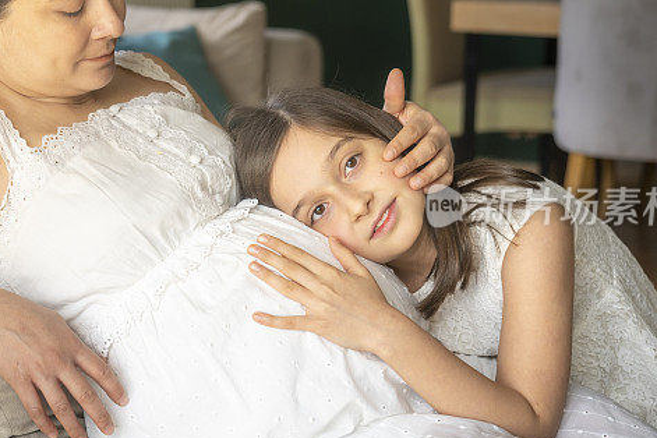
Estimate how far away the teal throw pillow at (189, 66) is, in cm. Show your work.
Opposite edges: (123, 36), (228, 113)
Real span ≈ 34.6 cm
Span in the image = √((228 − 123)² + (113 − 36)²) = 130 px
Focal length ≈ 1170 px
Depth = focal length × real span / span in the image = 1170 × 34.6 / 130 = 311.4 cm
